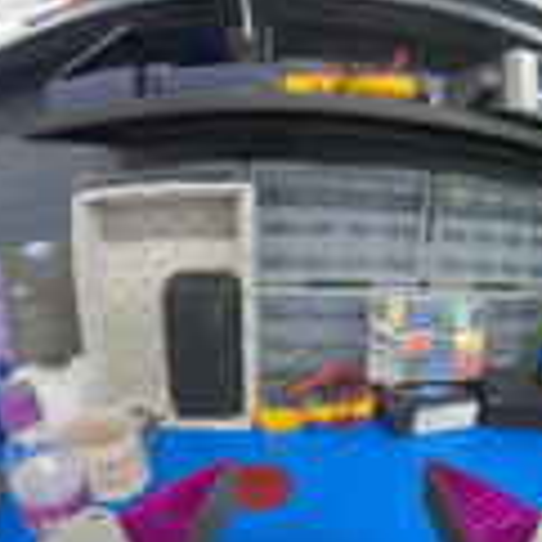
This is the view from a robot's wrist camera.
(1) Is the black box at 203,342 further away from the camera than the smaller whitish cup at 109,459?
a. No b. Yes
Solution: b. Yes
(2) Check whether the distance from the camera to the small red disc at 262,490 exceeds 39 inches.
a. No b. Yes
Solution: a. No
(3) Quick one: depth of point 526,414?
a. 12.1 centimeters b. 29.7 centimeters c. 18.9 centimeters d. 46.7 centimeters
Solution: d. 46.7 centimeters
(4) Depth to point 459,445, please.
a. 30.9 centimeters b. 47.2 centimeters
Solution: b. 47.2 centimeters
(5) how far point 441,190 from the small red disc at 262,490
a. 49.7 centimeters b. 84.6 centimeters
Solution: a. 49.7 centimeters
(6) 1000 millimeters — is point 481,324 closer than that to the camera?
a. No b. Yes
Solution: b. Yes
